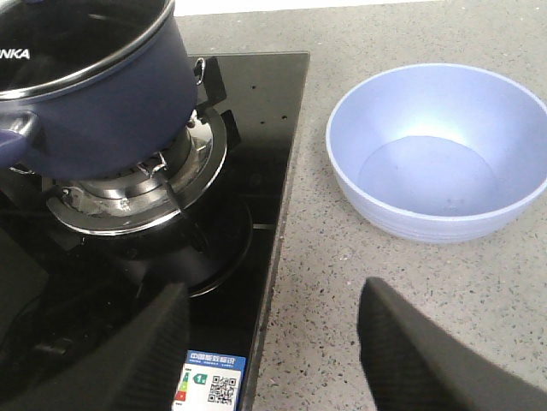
Q1. Does the left half of the photo contain less or more of the burner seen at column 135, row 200 than the right half?
a. less
b. more
A1. b.

Q2. Relative to the gripper in the camera image, which side does the burner occupy, left or right?
a. right
b. left
A2. b.

